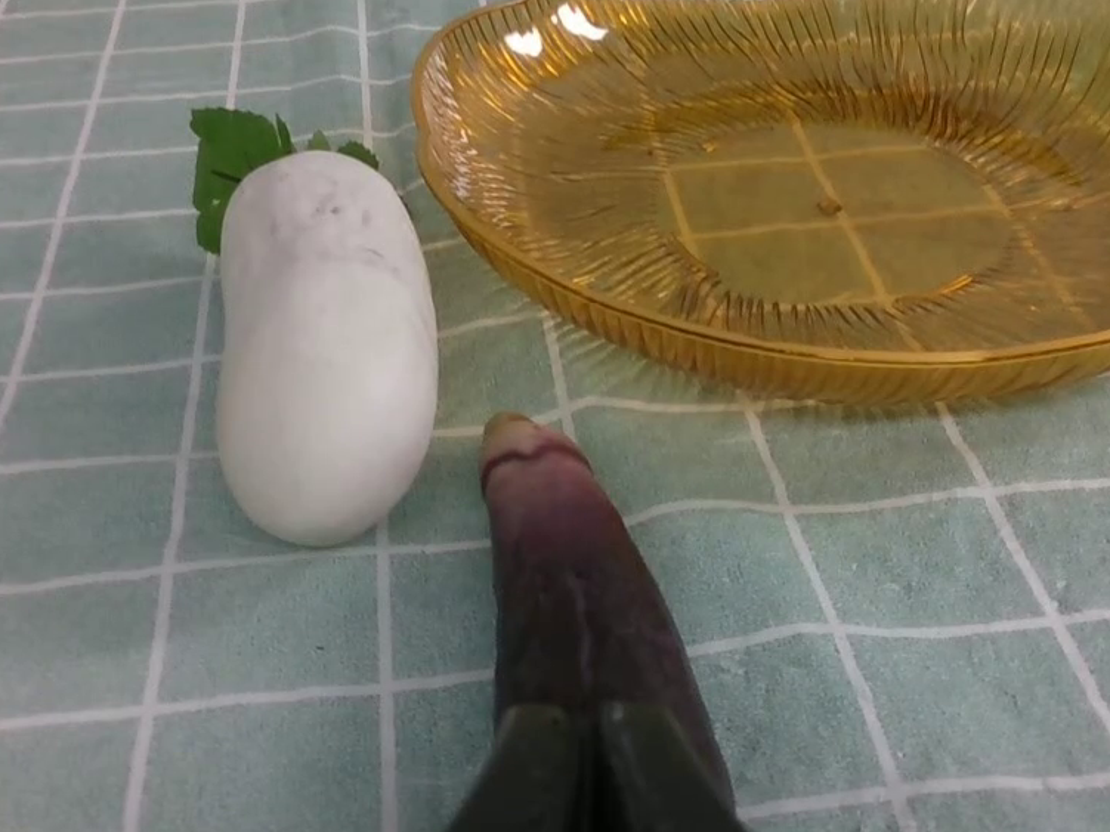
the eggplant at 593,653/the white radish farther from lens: the white radish
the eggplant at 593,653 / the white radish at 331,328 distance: 9.2cm
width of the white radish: 4.5cm
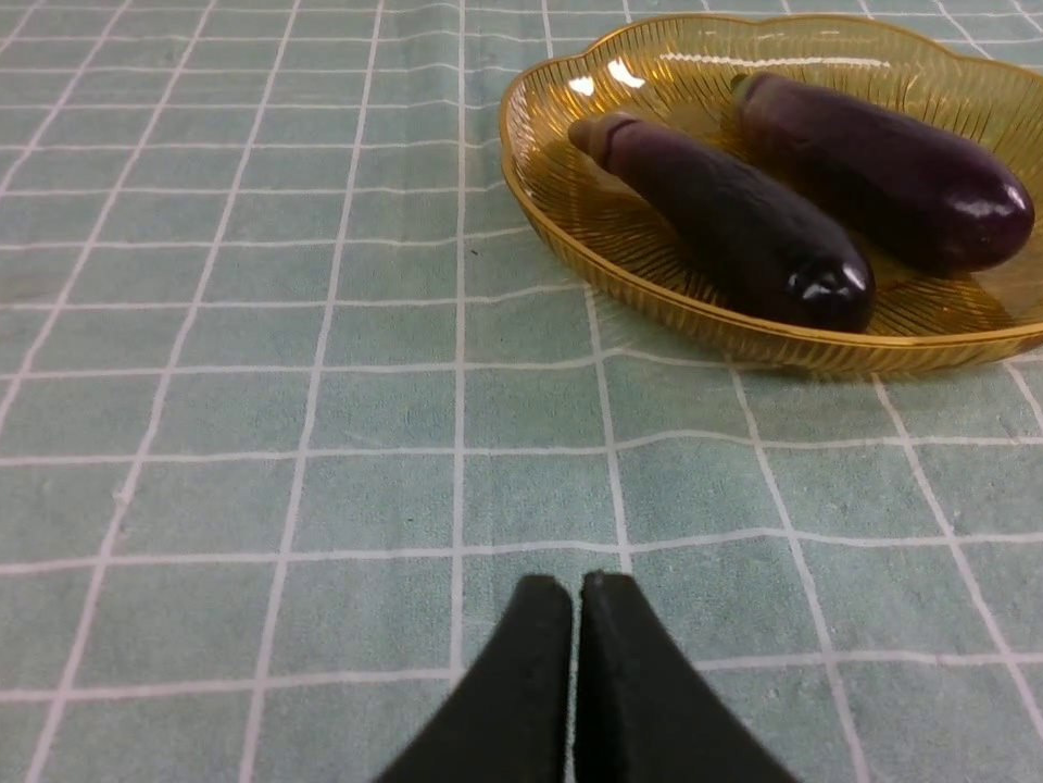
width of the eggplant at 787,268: 4.0cm
